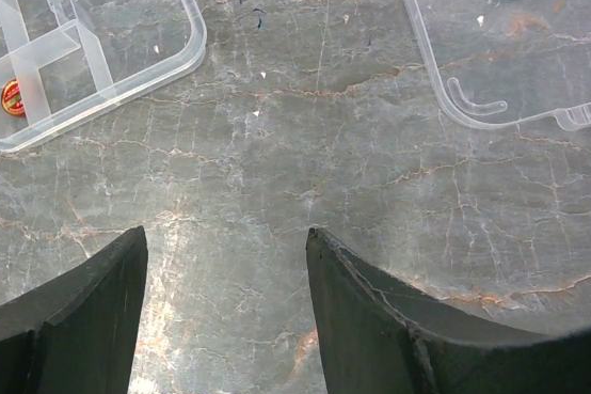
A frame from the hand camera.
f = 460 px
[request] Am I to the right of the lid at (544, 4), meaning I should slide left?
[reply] no
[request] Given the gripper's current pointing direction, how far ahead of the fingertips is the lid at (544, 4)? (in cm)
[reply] About 14.8 centimetres.
